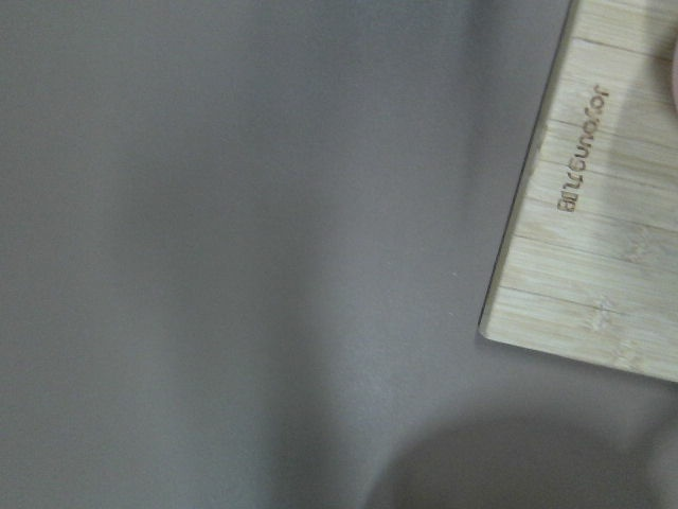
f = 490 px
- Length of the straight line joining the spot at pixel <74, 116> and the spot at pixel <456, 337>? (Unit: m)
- Roughly 0.27 m
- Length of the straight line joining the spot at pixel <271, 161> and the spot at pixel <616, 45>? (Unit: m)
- Roughly 0.20 m
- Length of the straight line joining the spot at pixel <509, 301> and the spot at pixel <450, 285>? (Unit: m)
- Roughly 0.04 m
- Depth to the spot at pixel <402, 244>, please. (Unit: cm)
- Roughly 30 cm
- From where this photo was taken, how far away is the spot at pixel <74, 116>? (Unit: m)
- Roughly 0.30 m
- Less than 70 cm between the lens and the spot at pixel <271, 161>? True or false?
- True
